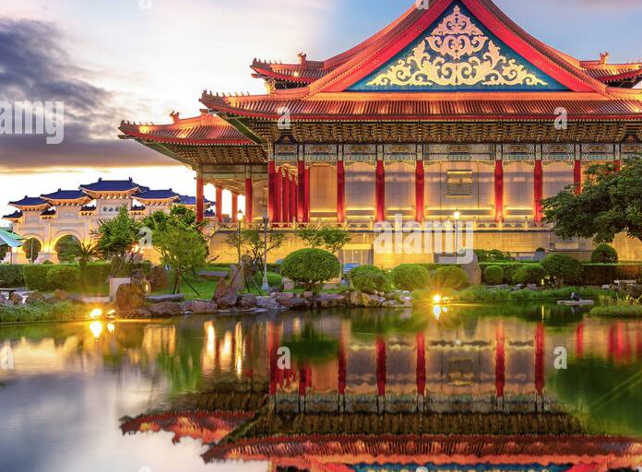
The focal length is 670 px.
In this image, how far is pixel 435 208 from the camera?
41.3m

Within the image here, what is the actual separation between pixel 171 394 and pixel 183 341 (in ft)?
21.0

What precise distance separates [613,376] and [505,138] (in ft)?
101

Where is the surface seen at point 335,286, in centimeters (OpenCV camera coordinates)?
(67, 221, 2971)

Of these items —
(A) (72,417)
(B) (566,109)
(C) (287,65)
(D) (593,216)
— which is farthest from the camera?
(C) (287,65)

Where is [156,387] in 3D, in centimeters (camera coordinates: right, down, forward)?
(-249, 234, 1067)

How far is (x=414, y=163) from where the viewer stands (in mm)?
41249

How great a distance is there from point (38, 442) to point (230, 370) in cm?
465

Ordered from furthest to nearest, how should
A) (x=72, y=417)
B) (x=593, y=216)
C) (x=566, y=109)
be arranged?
(x=566, y=109) → (x=593, y=216) → (x=72, y=417)

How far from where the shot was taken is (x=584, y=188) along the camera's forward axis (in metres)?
28.5

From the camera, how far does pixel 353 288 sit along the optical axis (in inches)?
1080

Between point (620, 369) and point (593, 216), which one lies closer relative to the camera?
point (620, 369)

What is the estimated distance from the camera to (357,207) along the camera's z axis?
42008 mm

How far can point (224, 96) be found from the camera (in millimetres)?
37958

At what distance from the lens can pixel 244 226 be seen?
127 ft

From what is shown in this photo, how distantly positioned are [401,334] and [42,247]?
72627 millimetres

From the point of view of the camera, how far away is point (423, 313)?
22.9 metres

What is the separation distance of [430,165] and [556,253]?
12735 mm

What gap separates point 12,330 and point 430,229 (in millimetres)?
23555

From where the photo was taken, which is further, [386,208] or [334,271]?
[386,208]

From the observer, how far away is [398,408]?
8502mm

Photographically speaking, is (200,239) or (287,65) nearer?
(200,239)

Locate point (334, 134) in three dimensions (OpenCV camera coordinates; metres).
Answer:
(0.89, -5.94, 40.18)
